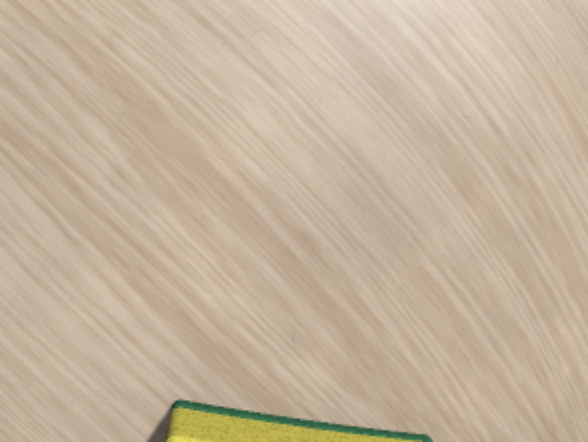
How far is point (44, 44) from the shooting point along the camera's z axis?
139 millimetres

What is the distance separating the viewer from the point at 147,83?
0.480ft

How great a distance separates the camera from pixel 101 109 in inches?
5.65

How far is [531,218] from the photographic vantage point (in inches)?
6.89

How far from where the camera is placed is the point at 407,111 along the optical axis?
16.3cm

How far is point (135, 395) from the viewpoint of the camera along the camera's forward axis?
14.7 cm

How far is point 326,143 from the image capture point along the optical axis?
158mm

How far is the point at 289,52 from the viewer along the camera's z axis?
0.155 m

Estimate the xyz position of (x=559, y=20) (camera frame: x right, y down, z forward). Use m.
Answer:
(0.123, -0.095, 0.178)

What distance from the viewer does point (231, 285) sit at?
0.153 metres
